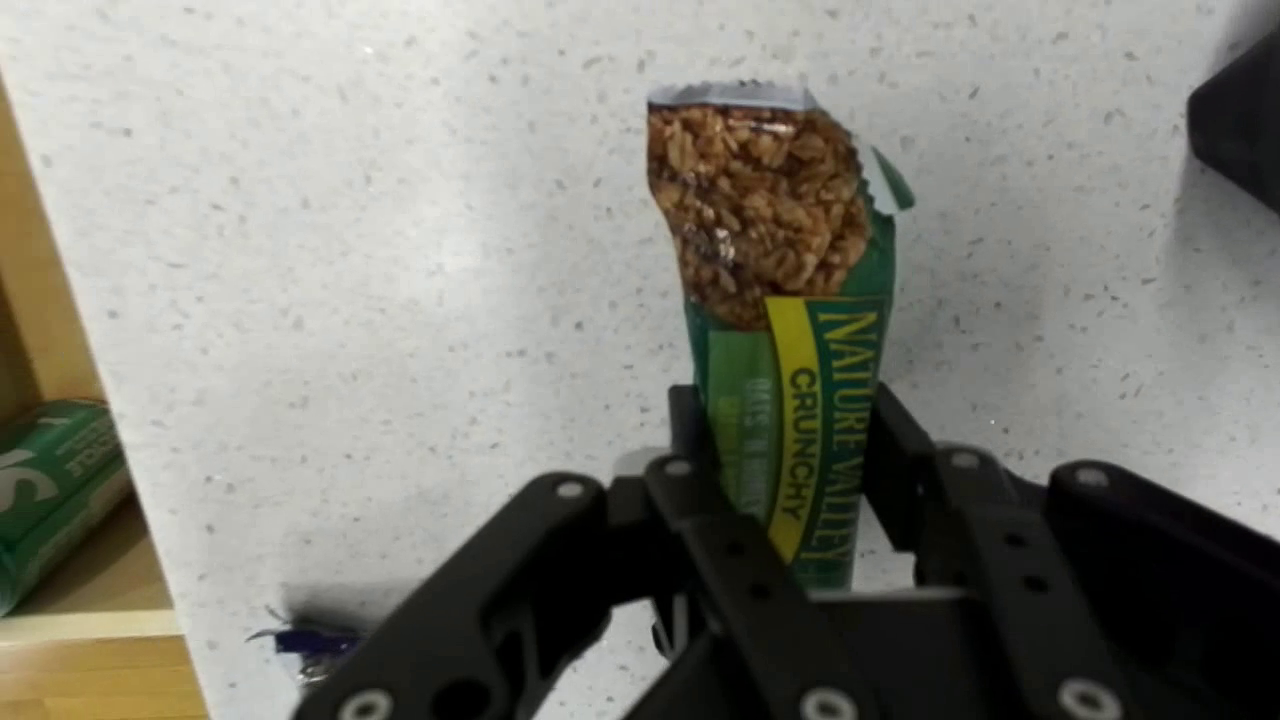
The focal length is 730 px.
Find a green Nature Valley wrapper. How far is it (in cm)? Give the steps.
Location: (780, 196)
Edge pixels: (756, 83), (856, 511)
Span in the image = sqrt((856 - 756)^2 + (511 - 83)^2) = 440 px
Actual span ≈ 8.8 cm
Distance from the camera = focal length * actual span / span in the image = 730 * 8.8 / 440 = 14.6 cm
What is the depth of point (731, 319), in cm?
14.0
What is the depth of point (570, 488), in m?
0.12
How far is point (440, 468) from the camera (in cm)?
20.7
